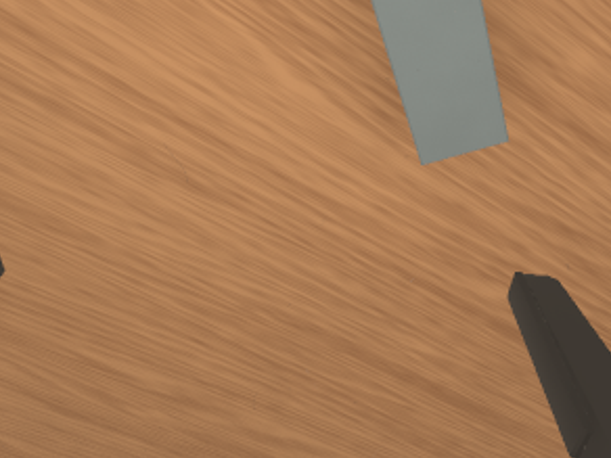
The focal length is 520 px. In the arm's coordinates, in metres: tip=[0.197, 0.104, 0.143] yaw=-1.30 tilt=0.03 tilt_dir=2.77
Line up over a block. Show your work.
Block: at (436, 38)
Spot straight below the gripper: (303, 50)
Error right in the image ~ 0.042 m
Error up in the image ~ 0.015 m
Image right, in the arm's axes = (cos(yaw), sin(yaw)) = (cos(-1.30), sin(-1.30)) = (0.267, -0.964)
Image up, in the arm's axes = (-sin(yaw), cos(yaw)) = (0.964, 0.267)
Move = error right * image right + error up * image up = 0.042 * (0.267, -0.964) + 0.015 * (0.964, 0.267) = (0.026, -0.036) m
New position = tip + move = (0.197, 0.104) + (0.026, -0.036) = (0.223, 0.068) m
Length of the move = sqrt(0.026**2 + (-0.036)**2) = 0.044 m
Already lined up (within 0.02 m)? 0.044 >= 0.02, so no
